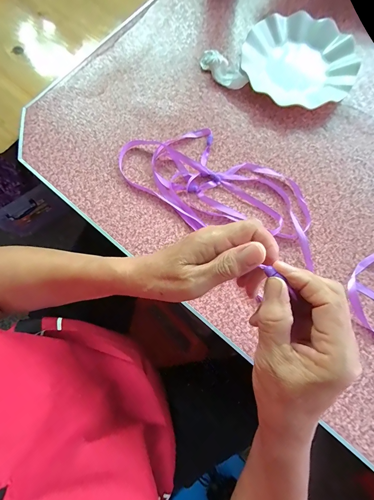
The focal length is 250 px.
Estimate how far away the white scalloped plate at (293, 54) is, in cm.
42.5
